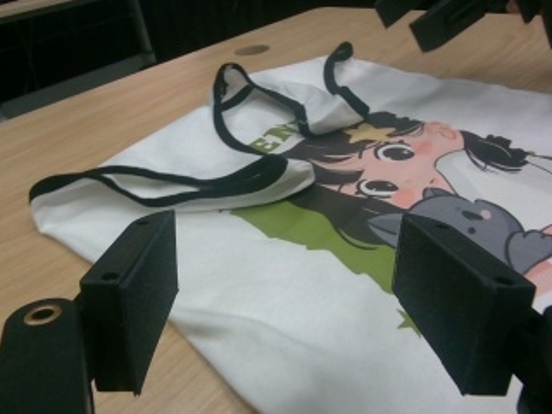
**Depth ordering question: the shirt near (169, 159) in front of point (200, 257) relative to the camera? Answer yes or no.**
No.

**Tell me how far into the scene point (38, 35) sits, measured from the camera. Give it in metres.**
1.599 metres.

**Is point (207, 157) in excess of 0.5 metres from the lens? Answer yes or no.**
No.

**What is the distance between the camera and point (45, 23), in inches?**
62.8 inches.

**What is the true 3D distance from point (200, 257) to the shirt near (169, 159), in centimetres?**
11.5 centimetres.

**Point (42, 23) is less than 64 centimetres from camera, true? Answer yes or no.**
No.

